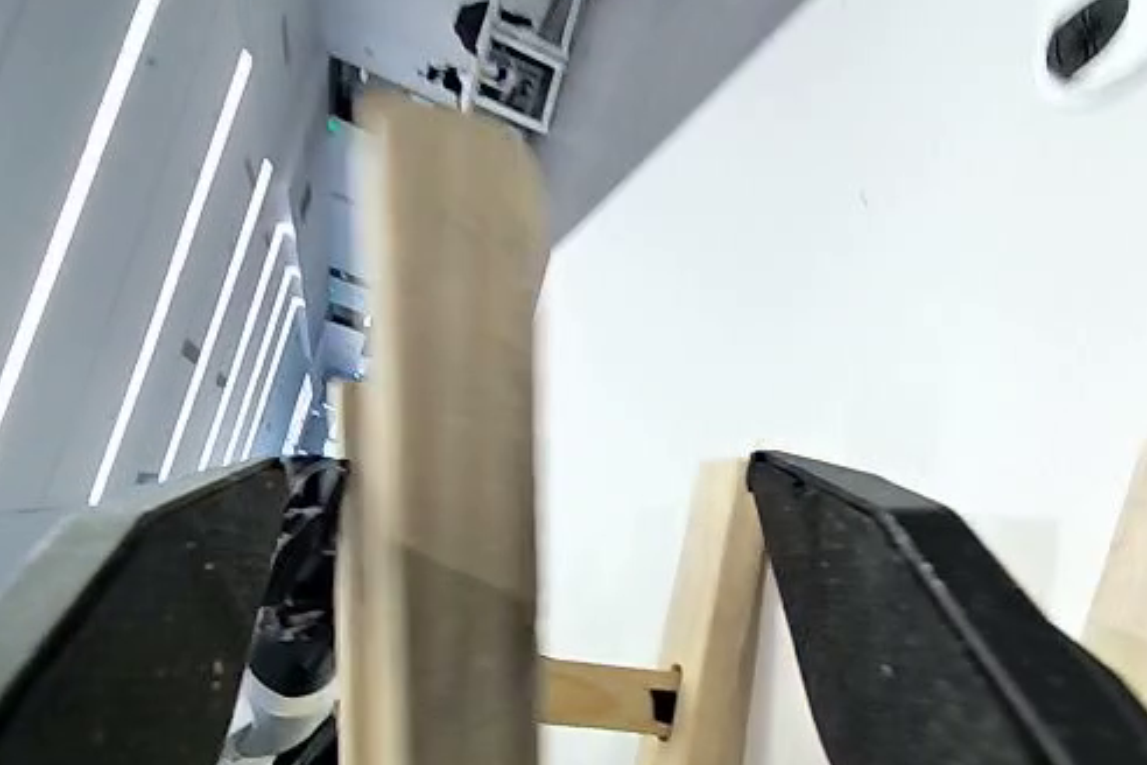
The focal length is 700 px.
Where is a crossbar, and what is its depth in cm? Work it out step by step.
Pixel: (607, 696)
Opposite edges: (607, 729), (612, 666)
Size in pixels = √((612 − 607)² + (729 − 666)²) = 63 px
True size ≈ 2.6 cm
Depth = focal length × true size / size in pixels = 700 × 2.6 / 63 = 28.9 cm
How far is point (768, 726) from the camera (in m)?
0.289
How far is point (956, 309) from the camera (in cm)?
25.6
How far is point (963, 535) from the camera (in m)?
0.066
